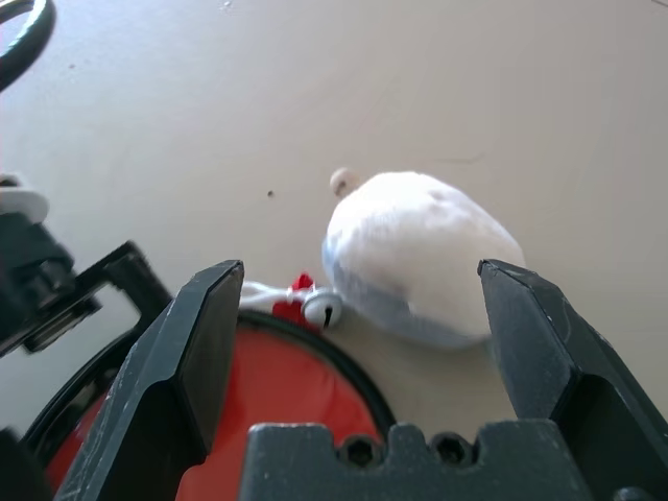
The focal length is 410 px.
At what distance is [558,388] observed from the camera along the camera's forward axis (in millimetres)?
80

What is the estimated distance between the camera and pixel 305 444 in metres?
0.062

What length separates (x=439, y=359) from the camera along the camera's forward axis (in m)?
0.198

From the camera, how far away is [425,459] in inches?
2.37

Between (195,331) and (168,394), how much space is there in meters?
0.014

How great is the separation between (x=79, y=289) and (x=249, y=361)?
82 mm

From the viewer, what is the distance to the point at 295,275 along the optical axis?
230mm

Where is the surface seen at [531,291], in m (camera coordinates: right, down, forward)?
(0.048, 0.010, 0.097)

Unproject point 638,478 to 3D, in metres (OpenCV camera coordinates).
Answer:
(0.051, 0.037, 0.066)

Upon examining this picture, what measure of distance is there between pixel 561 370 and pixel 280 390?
140 mm

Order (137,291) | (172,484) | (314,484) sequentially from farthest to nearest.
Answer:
(137,291) → (172,484) → (314,484)

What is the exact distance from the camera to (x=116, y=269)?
18.0cm

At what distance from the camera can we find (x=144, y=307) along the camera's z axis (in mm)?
187

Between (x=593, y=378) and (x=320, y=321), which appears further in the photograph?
(x=320, y=321)

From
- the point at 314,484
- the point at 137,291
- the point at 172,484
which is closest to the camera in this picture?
the point at 314,484

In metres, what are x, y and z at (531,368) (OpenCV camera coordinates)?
(0.045, 0.026, 0.091)

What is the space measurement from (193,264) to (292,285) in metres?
0.065

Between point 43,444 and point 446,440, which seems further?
point 43,444

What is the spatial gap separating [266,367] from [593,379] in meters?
0.152

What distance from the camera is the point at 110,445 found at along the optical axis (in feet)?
0.214

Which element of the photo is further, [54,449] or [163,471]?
[54,449]

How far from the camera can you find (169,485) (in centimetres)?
7.9

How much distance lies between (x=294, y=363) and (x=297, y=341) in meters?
0.011
